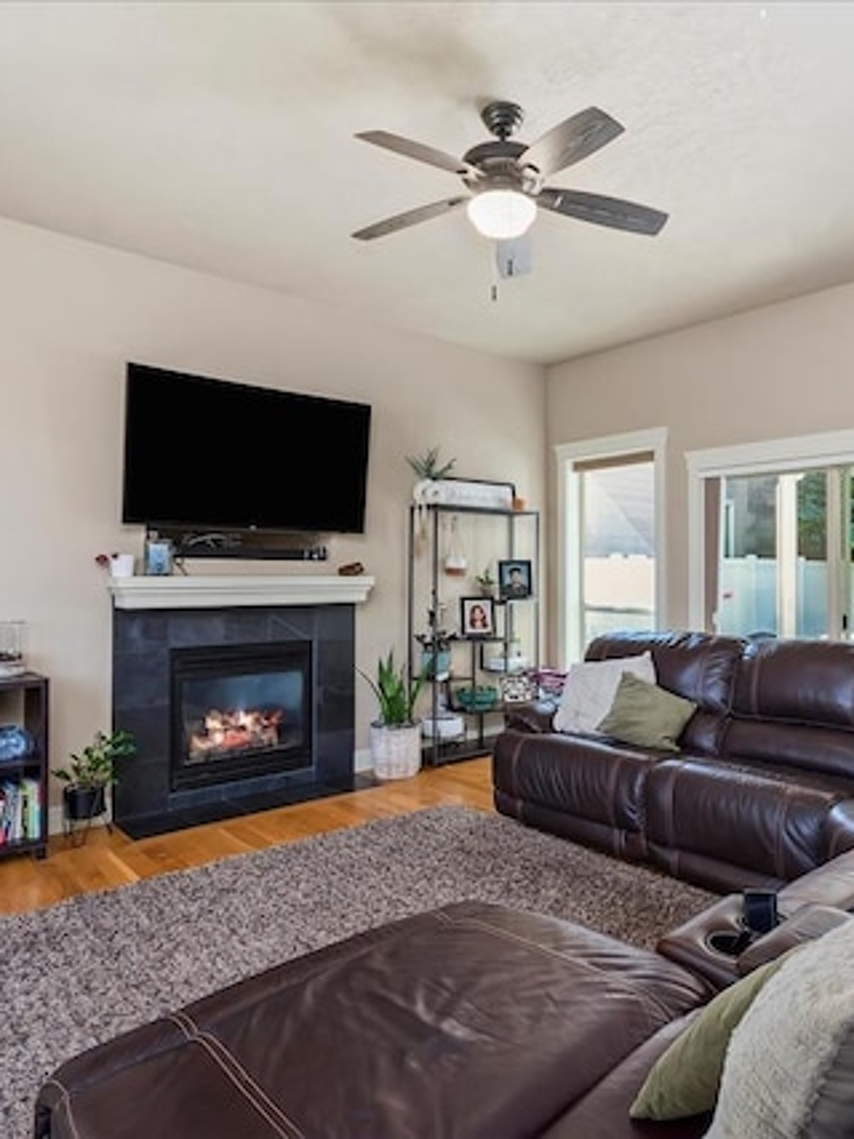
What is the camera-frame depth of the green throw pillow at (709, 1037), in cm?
96.7
